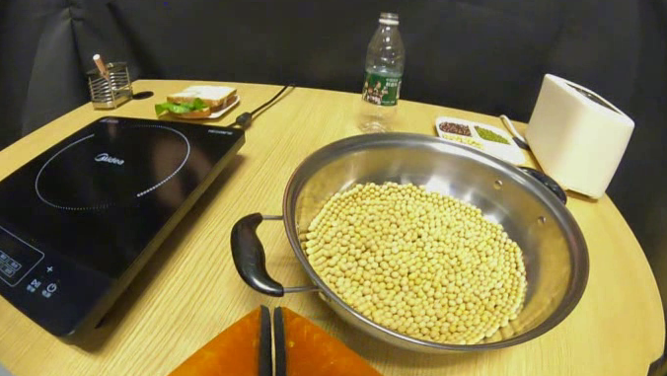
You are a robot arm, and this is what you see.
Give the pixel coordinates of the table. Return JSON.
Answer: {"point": [187, 307]}
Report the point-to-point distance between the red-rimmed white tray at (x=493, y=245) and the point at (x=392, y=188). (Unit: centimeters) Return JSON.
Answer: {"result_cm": null}
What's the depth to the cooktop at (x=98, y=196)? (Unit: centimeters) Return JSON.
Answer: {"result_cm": 23.6}
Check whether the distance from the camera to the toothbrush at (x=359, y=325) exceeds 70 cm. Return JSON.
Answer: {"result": null}
